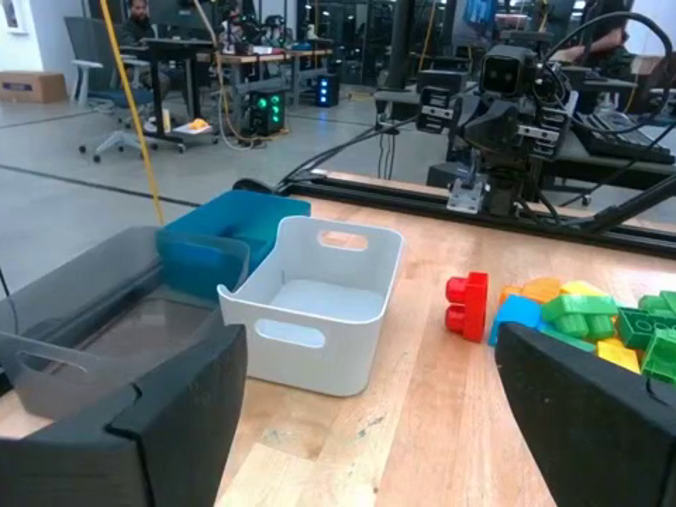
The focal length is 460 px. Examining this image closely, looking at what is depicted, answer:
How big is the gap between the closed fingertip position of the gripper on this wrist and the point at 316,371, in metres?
0.274

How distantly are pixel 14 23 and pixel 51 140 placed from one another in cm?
173.8

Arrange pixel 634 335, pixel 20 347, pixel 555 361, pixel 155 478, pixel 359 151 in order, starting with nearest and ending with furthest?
pixel 155 478, pixel 555 361, pixel 20 347, pixel 634 335, pixel 359 151

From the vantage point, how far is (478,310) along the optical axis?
45.4 cm

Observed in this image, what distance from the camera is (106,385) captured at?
0.998ft

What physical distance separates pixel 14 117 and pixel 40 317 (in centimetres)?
575.3

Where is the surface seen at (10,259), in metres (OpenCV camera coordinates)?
(-1.677, 0.033, 2.270)

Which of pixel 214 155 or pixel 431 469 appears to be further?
pixel 214 155

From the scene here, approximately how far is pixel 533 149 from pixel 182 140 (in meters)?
4.280

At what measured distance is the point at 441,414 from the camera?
1.228 ft

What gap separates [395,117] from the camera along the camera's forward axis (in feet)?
3.976

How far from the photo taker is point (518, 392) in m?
0.096

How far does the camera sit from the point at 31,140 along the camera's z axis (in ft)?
14.032

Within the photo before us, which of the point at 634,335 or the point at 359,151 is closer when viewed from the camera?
the point at 634,335

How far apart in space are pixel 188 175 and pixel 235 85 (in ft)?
4.768

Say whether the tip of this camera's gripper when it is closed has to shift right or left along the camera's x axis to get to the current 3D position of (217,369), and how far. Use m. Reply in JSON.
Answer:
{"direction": "left", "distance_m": 0.030}

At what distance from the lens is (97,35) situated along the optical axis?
3.423m

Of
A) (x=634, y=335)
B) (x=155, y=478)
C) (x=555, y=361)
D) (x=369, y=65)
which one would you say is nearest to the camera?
(x=155, y=478)

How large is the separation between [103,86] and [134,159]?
62.9 cm

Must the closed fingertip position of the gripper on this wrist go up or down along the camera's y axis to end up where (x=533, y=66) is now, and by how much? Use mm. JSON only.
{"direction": "up", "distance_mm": 238}

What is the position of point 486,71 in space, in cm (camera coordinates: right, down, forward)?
(18.0, -22.2, 55.9)

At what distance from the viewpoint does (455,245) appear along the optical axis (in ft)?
2.237

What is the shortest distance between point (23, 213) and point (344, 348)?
3.169m

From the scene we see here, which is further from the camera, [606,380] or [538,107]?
[538,107]

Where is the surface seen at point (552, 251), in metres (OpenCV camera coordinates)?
(0.321, -0.003, 0.688)

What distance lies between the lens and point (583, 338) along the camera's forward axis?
1.421ft

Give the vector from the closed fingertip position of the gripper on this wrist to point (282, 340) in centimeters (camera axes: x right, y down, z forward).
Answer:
(-5.2, 4.9, 25.6)
